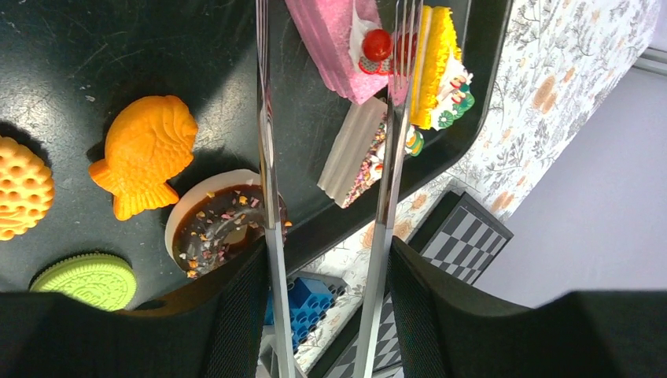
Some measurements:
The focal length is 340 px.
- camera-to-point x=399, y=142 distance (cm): 12.5
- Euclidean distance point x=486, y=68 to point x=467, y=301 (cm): 23.6
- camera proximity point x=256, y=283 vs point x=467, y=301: point x=467, y=301
